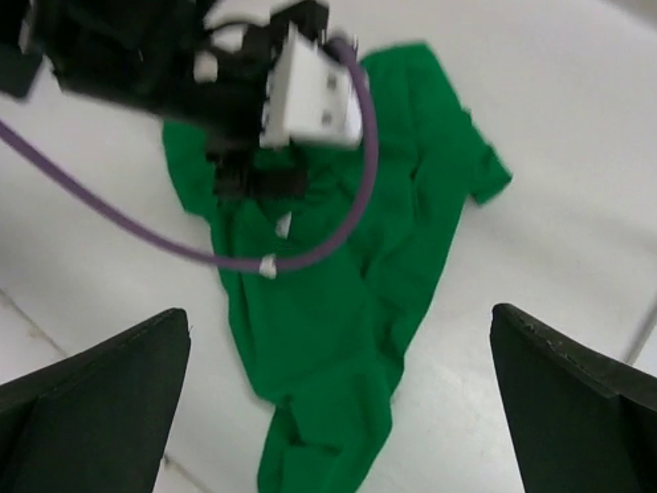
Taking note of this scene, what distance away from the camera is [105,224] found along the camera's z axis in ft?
1.723

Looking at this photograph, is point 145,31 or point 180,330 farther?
point 145,31

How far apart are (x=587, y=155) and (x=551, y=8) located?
8.23 inches

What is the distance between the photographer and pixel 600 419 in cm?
8.0

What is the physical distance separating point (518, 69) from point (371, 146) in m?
0.357

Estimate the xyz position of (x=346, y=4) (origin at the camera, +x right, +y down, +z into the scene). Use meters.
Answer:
(0.022, -0.290, 0.628)

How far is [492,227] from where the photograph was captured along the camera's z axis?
0.517m

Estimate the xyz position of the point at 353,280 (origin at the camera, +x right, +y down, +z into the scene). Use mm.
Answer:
(22, 30, 461)

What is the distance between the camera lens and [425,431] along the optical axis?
0.448 meters

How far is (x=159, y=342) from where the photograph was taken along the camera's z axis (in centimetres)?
12.9

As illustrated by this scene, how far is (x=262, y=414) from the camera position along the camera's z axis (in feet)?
1.497

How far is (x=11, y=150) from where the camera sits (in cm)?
55.9

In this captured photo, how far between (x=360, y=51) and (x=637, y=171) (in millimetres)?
333

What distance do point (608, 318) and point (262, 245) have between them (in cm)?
33.2

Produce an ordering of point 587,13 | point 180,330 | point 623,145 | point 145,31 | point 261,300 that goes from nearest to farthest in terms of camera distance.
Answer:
point 180,330, point 145,31, point 261,300, point 623,145, point 587,13

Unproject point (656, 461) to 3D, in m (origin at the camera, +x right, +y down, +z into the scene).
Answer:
(0.043, 0.028, 0.065)

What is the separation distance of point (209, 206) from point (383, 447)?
0.268m

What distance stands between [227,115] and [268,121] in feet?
0.090

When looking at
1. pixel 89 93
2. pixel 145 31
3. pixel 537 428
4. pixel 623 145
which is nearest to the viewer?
pixel 537 428

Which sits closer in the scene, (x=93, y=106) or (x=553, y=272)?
(x=553, y=272)

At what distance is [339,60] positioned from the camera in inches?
11.57

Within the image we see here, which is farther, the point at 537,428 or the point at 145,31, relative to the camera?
the point at 145,31

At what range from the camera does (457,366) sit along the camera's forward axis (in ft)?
1.534
